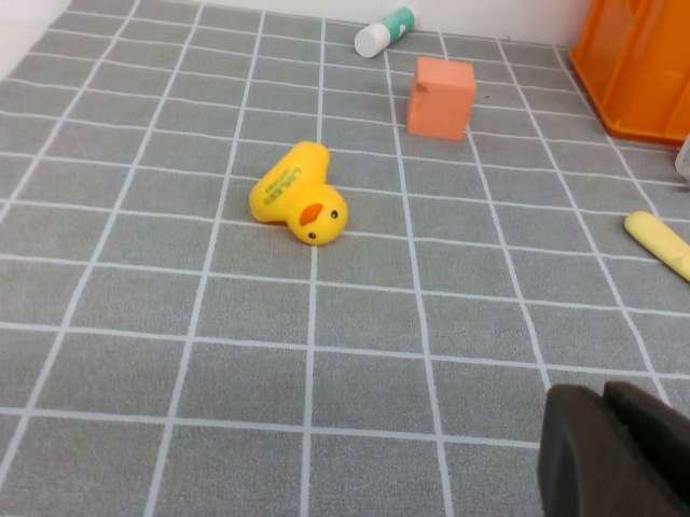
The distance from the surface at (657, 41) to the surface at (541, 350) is 234 millimetres.
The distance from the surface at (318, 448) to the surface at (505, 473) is 68 millimetres.
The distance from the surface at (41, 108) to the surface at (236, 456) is 264 millimetres.
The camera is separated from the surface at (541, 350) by 283 millimetres.
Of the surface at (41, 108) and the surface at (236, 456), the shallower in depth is the surface at (236, 456).
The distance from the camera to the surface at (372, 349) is 271 millimetres.
